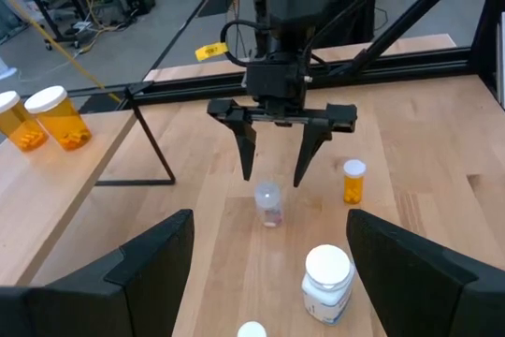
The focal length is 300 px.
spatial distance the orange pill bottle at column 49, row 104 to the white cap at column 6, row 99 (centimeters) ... 8
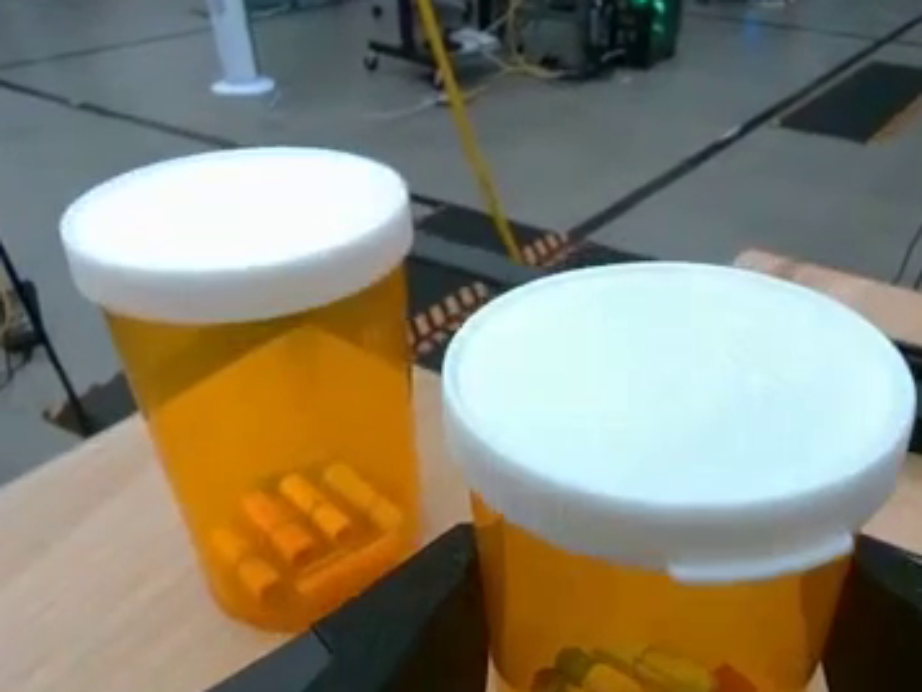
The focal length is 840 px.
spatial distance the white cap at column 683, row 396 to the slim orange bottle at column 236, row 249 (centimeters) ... 6
